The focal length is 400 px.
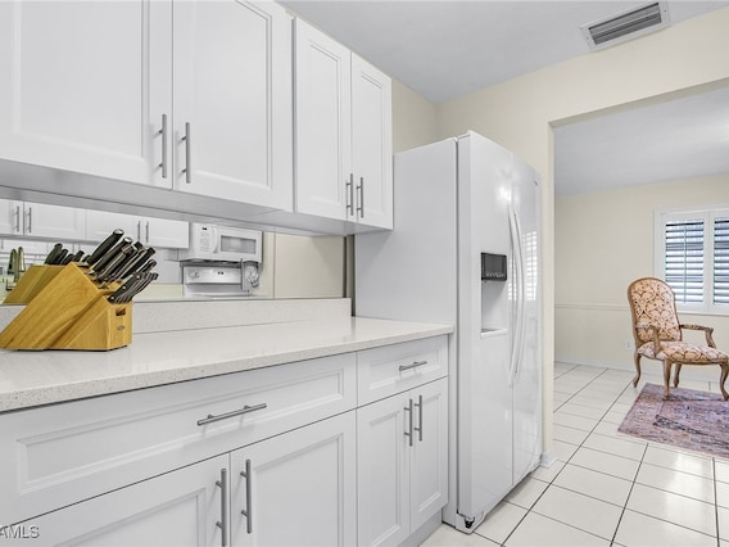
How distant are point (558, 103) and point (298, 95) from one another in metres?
1.75

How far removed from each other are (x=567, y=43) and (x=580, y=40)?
64mm

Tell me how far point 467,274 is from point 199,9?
1.42 m

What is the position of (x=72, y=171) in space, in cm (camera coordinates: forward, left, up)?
(105, 78, 27)

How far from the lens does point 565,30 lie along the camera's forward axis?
7.12 ft

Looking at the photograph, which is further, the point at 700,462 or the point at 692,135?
the point at 692,135

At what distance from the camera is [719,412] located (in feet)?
11.6

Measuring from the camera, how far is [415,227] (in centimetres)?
201

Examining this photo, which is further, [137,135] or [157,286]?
[157,286]

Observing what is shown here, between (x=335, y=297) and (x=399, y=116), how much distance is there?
1.34 meters

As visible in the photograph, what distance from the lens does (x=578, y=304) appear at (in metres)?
5.68

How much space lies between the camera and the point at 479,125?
2.83m

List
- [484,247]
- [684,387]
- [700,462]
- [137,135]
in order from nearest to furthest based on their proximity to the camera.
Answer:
[137,135] < [484,247] < [700,462] < [684,387]

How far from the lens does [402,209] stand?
6.79ft

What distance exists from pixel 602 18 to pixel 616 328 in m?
4.39

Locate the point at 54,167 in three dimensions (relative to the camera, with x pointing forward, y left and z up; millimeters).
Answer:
(1019, 799, 273)

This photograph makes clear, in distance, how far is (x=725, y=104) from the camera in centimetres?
295

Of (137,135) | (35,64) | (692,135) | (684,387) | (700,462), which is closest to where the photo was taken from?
(35,64)

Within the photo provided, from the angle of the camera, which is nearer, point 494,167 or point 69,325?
point 69,325

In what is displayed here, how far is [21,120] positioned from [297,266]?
126 centimetres

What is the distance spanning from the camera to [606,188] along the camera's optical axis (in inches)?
212

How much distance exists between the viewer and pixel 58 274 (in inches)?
41.8

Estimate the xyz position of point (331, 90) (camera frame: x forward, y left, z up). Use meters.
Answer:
(1.76, 0.14, 0.81)
